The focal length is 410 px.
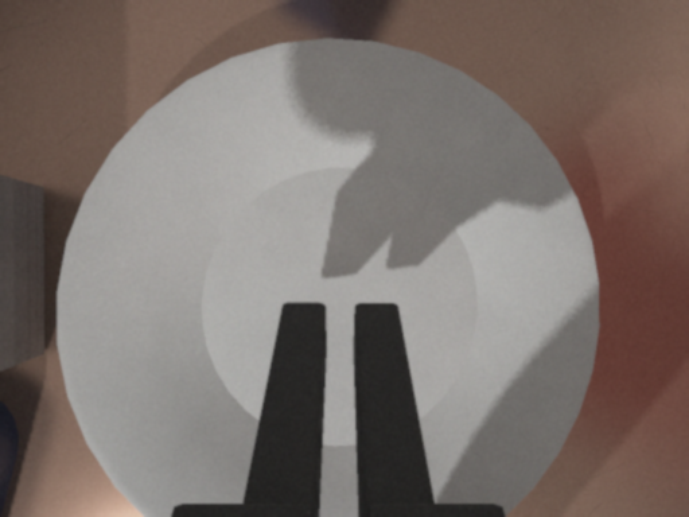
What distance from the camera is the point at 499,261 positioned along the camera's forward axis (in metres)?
0.160

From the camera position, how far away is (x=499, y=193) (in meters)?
0.156

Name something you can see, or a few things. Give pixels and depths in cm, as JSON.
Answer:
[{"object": "plate", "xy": [339, 228], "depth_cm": 15.6}]

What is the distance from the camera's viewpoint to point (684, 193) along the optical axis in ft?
0.593

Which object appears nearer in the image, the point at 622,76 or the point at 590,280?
the point at 590,280

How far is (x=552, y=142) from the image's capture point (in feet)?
0.565

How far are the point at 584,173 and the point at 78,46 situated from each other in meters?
0.204

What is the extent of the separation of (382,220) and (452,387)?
7.2 cm

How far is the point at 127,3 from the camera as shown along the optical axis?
149mm

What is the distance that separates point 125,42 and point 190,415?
5.38 inches

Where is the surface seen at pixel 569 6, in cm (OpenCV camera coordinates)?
(9.6, -10.7, 17.3)

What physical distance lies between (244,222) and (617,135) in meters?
0.162

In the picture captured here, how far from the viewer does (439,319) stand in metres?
0.161

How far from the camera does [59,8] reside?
0.479 ft

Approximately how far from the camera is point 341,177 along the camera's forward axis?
15.6cm

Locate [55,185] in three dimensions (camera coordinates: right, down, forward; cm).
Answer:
(-10.3, -2.6, 14.6)

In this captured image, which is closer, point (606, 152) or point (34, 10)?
point (34, 10)
